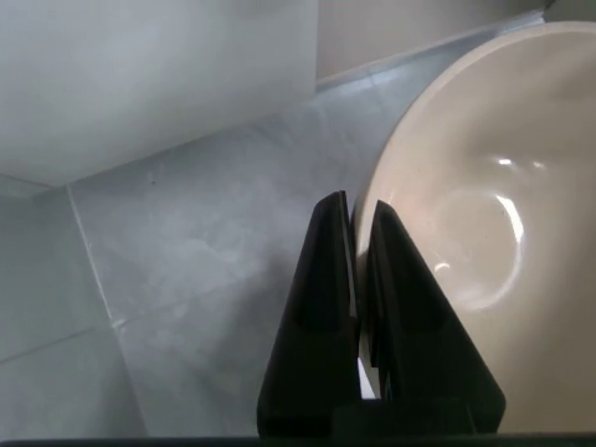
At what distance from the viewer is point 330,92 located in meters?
0.718

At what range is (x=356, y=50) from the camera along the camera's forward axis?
60.8cm

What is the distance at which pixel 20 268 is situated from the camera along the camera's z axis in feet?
1.702

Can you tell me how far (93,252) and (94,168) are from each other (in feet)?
0.552

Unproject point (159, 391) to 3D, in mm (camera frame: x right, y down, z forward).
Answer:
(-224, 274, 668)

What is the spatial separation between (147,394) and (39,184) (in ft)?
1.182

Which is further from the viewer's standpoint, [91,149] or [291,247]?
[291,247]

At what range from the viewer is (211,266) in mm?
685

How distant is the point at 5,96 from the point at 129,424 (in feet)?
1.607

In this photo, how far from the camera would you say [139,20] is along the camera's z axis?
0.331m

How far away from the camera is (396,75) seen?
722 millimetres

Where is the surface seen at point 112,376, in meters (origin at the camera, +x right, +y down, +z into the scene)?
(-0.279, 0.232, 0.625)

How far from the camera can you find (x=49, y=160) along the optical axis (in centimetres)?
50.5

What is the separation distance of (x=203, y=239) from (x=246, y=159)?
15.3 centimetres

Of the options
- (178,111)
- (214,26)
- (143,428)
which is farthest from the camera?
(143,428)

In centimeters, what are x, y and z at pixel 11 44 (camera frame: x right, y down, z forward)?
(-21.1, -13.2, 31.2)

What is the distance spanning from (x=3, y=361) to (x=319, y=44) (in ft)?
1.848

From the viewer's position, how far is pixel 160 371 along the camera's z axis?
2.199ft

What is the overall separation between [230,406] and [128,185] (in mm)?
402

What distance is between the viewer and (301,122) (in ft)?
2.331

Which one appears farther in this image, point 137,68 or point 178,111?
point 178,111

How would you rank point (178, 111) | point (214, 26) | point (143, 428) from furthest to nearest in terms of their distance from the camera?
point (143, 428), point (178, 111), point (214, 26)

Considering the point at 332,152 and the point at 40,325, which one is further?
the point at 332,152
